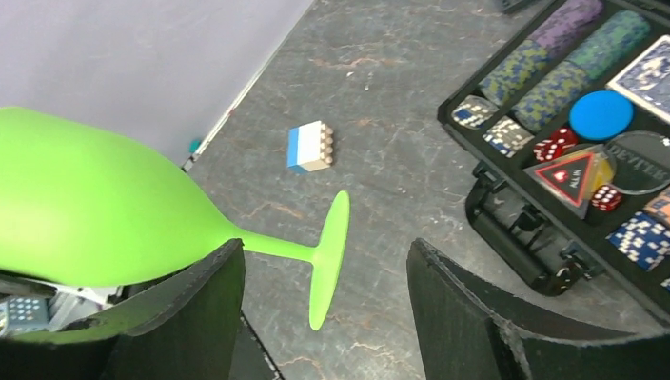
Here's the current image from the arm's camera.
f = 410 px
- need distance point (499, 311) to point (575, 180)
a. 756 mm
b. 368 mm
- b.
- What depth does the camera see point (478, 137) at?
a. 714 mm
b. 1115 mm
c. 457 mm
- c.
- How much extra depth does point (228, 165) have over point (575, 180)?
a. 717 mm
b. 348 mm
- b.
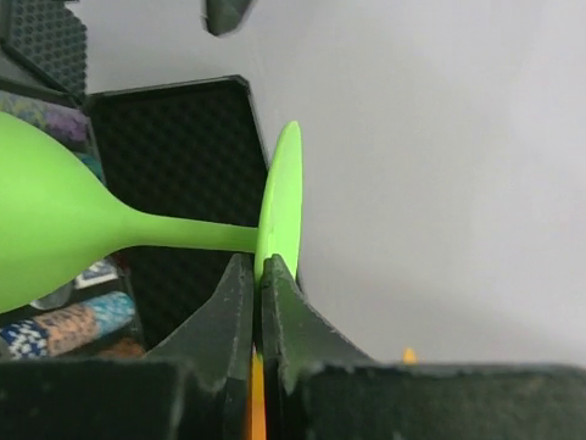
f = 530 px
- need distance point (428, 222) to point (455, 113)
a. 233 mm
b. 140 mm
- b.
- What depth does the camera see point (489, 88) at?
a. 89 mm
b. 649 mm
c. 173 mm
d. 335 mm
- b.
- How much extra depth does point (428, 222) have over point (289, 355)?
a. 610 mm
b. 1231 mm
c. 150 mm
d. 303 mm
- a.
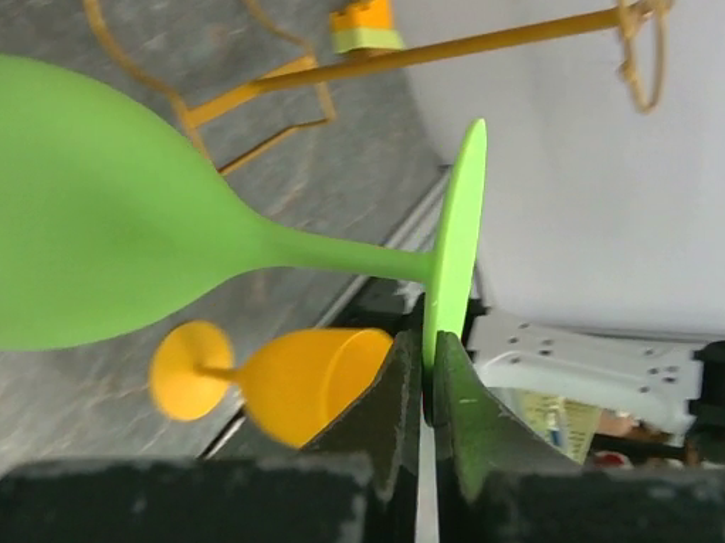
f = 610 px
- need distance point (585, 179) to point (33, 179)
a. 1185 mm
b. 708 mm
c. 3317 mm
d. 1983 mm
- b.
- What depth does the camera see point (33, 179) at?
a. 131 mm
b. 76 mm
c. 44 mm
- a.
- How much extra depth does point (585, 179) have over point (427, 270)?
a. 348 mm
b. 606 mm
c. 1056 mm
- b.
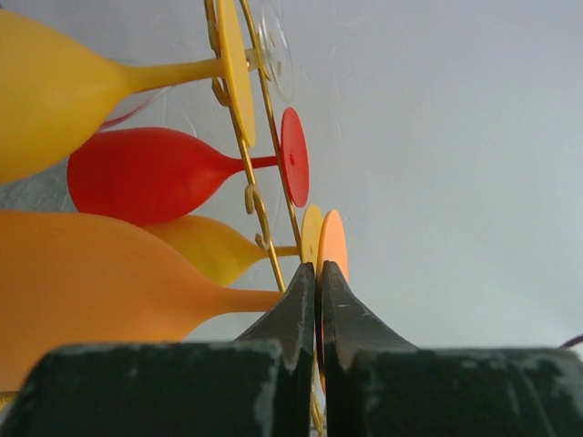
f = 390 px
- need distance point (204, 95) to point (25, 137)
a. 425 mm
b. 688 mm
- a.
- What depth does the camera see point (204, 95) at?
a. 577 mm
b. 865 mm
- a.
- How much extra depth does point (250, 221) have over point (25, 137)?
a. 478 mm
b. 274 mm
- a.
